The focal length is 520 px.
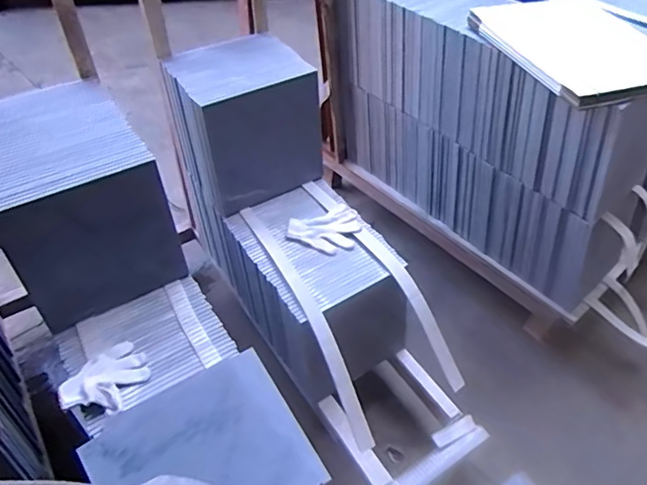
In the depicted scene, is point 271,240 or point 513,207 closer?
point 271,240

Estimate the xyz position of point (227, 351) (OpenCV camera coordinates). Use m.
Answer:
(-0.204, 0.231, 1.113)

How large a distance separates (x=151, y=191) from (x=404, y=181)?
978mm

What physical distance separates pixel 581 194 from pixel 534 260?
27.8 centimetres

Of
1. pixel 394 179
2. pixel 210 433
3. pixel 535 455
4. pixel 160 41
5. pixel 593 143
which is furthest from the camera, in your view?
pixel 394 179

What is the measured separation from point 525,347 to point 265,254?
0.94m

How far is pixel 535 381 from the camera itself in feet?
5.37

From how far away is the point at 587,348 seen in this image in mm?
1577

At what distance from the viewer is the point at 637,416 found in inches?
59.64

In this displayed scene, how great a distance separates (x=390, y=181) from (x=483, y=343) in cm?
63.9

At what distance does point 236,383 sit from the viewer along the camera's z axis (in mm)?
1031

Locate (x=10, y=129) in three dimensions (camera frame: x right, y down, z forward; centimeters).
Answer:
(-67.0, -24.3, 113.1)

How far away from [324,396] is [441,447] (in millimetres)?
313

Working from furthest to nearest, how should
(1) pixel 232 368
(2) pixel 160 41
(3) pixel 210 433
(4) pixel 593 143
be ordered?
1. (2) pixel 160 41
2. (4) pixel 593 143
3. (1) pixel 232 368
4. (3) pixel 210 433

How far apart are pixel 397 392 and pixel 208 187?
745 mm

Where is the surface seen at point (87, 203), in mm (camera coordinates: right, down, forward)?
(-456, -75, 1019)

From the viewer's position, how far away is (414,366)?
54.64 inches

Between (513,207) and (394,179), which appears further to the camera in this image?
(394,179)

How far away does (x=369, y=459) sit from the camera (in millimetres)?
1266

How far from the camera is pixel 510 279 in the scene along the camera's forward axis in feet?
5.34

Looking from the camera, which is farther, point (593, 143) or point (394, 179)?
point (394, 179)

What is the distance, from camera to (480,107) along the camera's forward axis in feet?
4.66

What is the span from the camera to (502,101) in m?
1.35
